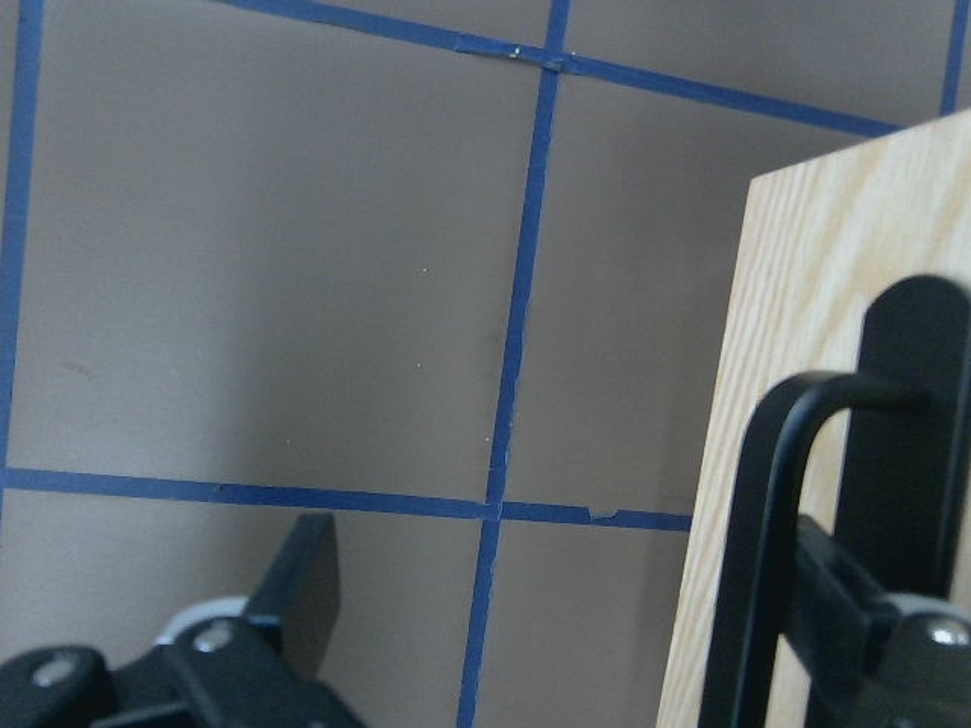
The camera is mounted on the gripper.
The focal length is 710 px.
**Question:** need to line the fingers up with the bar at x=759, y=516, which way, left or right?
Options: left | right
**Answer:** right

